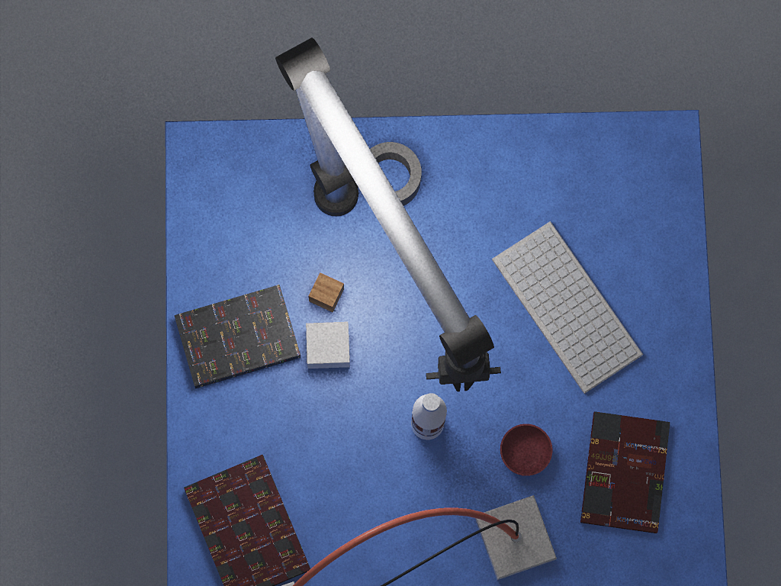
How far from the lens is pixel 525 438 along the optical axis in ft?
12.96

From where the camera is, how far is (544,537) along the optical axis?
3.89m

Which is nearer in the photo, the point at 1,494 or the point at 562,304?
the point at 562,304

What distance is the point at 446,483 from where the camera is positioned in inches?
154.88

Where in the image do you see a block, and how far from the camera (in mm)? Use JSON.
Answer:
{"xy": [326, 292], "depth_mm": 3959}

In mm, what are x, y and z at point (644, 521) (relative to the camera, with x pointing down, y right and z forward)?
(410, 455, 3909)

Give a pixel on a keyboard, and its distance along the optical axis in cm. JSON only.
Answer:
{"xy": [567, 307], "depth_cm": 399.0}

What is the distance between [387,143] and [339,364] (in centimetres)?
42.2

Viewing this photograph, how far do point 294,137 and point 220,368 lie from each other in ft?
1.52

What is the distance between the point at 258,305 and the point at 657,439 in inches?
30.09

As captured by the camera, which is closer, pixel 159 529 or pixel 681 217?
pixel 681 217

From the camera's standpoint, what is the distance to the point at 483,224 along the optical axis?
404.1 centimetres

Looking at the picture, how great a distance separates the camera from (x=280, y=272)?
4016 mm

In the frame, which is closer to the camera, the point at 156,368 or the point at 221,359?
the point at 221,359

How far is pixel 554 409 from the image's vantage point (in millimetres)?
3966

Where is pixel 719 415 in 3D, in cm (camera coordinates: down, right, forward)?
(26.5, 71.3, 471.9)

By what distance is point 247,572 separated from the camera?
152.59 inches

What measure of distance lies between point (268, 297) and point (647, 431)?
733mm

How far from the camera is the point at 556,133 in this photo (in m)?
4.08
